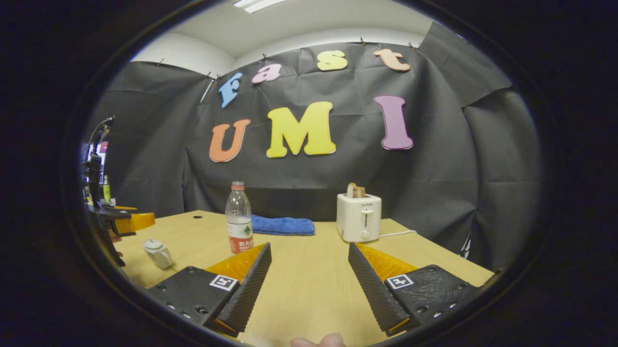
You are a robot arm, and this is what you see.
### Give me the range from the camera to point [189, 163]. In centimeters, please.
96.4 centimeters

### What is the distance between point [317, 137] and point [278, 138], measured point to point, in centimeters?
21.2 centimeters

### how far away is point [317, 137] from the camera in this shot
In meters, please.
0.723 meters

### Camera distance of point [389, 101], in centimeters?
61.8 centimeters

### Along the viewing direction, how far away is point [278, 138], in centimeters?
78.3 centimeters

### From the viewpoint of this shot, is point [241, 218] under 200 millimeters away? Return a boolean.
false

